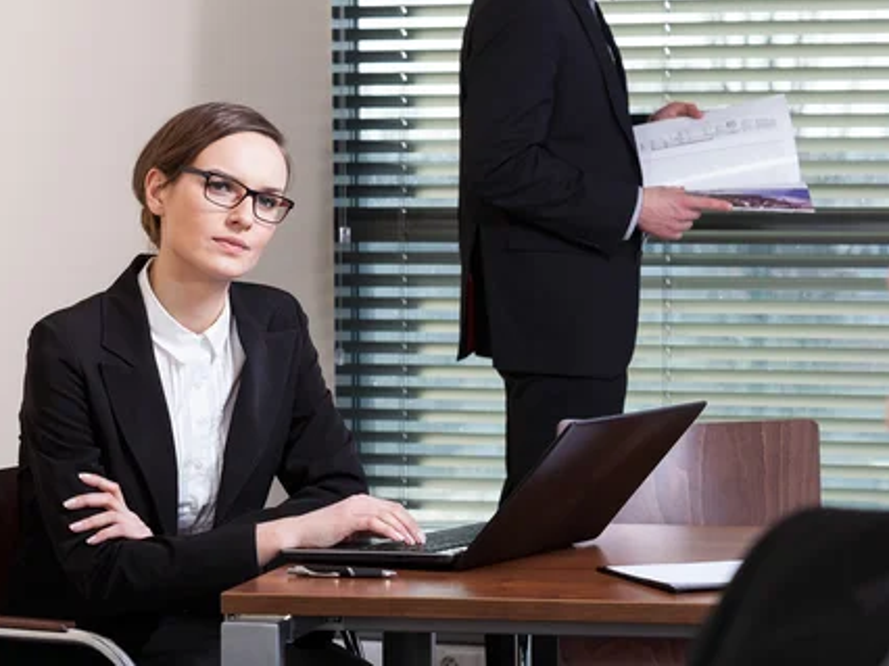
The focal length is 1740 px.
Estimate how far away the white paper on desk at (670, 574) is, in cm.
210.4
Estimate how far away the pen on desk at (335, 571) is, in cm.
214.6
